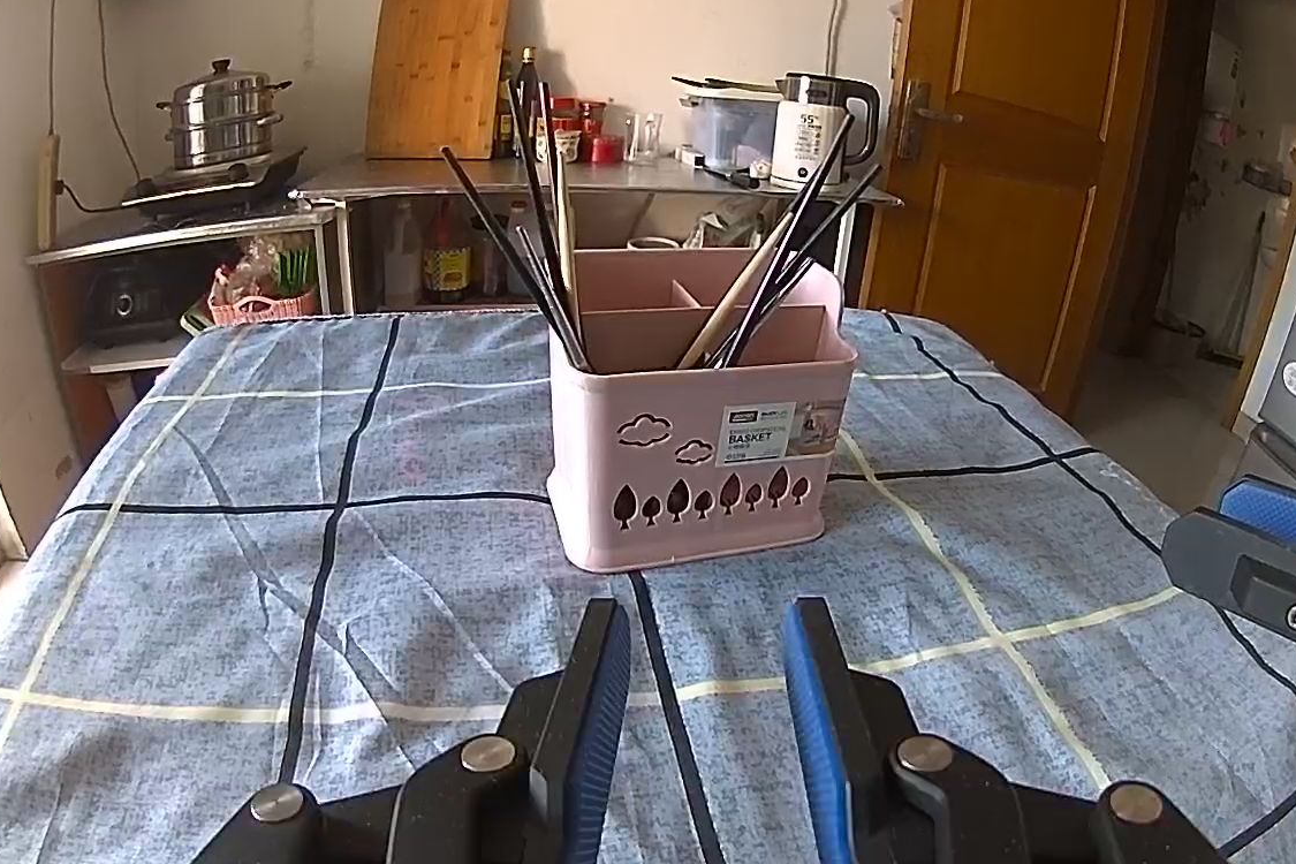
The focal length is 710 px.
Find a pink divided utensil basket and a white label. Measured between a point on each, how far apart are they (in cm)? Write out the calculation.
Pink divided utensil basket: at (698, 463), depth: about 35.3 cm
White label: at (756, 432), depth: about 35.5 cm
Offset across the image: about 3.3 cm
Depth offset = 35.5 - 35.3 = 0.2 cm
Total distance = sqrt(offset across the image^2 + depth offset^2) = sqrt(3.3^2 + 0.2^2) = 3.3 cm
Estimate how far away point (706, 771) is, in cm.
25.7
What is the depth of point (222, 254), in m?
1.181
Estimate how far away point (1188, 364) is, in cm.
308.3
